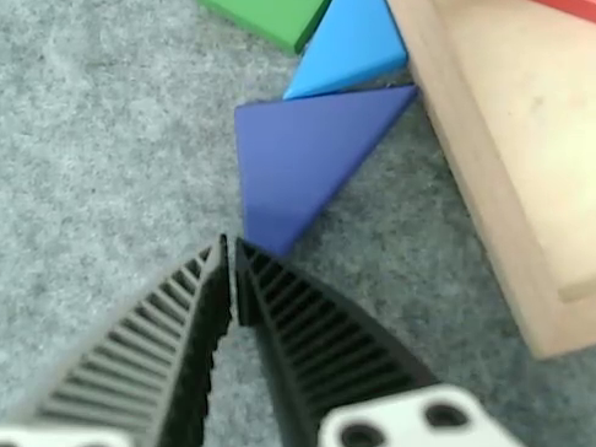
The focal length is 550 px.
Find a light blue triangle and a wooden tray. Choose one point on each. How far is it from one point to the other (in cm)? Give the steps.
Light blue triangle: pixel (357, 46), depth ≈ 14.3 cm
Wooden tray: pixel (556, 111), depth ≈ 13.9 cm
Gap across the image ≈ 5.2 cm
Depth gap = 14.3 - 13.9 = 0.4 cm
Distance = √(gap across the image² + depth gap²) = √(5.2² + 0.4²) = 5.2 cm
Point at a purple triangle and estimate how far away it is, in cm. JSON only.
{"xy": [302, 147], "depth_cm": 13.9}
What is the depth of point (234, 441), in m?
0.134
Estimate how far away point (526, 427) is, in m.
0.127
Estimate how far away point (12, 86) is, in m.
0.163
